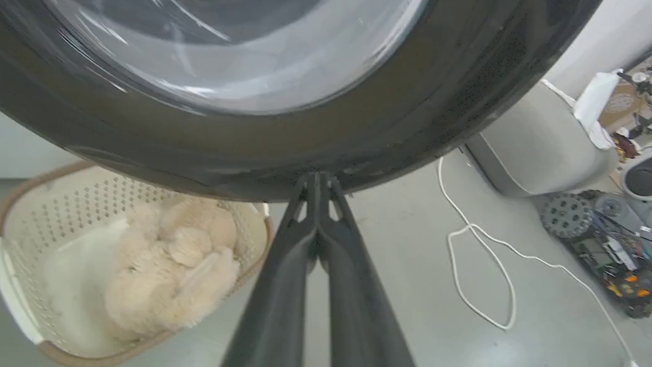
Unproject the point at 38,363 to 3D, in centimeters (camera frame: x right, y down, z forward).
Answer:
(-35.6, 22.4, 36.5)

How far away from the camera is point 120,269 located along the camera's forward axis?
361 mm

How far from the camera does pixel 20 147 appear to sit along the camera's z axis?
0.388 metres

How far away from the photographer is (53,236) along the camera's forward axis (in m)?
0.419

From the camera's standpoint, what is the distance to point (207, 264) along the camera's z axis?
15.36 inches

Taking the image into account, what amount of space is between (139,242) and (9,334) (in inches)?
7.77

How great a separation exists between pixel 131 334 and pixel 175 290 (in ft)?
0.269

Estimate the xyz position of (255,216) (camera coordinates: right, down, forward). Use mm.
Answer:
(-112, 53, 483)

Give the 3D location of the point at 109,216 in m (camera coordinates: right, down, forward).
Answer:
(-0.346, 0.053, 0.480)

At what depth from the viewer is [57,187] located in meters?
0.371

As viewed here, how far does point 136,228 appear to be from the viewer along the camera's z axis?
0.400 metres

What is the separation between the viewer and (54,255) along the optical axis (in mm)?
425

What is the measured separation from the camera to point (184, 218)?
0.431m

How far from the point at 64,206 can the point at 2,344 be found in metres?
0.177

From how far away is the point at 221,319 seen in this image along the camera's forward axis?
510 millimetres
